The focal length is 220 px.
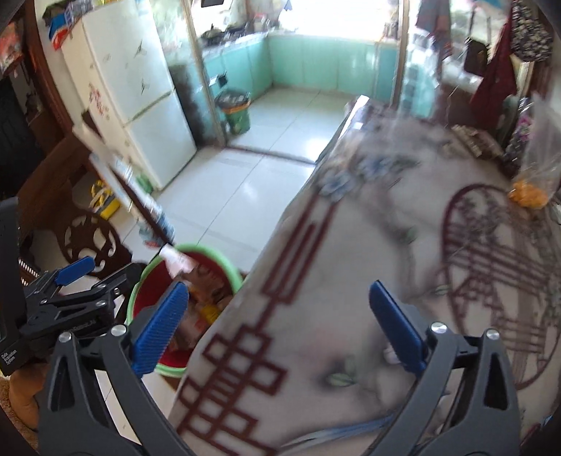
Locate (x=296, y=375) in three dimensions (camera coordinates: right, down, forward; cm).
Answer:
(1.7, 16.4, 20.9)

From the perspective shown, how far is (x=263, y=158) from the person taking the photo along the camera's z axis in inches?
63.09

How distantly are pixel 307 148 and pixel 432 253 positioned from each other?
59.11 inches

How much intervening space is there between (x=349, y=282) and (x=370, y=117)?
1.427 ft

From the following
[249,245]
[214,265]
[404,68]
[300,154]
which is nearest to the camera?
[214,265]

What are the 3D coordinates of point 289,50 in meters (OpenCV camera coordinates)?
(0.111, -2.027, 1.965)

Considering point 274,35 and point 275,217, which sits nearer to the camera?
point 275,217

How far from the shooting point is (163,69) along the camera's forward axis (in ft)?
3.525

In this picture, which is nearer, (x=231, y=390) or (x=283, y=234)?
(x=231, y=390)

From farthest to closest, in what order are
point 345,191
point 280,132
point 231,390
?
point 280,132 > point 345,191 > point 231,390

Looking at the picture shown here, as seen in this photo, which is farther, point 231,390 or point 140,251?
point 140,251

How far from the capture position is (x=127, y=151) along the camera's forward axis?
4.105 ft

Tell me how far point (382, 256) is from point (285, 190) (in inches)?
45.20

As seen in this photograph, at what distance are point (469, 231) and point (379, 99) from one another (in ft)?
7.756

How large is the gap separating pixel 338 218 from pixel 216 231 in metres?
1.043

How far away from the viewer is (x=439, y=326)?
68mm

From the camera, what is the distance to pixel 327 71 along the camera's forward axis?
2.031 metres

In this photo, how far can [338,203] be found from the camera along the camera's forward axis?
13.32 inches

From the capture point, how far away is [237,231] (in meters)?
1.243

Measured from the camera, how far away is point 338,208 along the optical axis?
333 mm

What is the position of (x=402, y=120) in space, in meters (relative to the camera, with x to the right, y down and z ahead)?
(0.326, -0.282, 0.478)

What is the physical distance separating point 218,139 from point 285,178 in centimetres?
72.2

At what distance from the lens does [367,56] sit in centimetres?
168.5
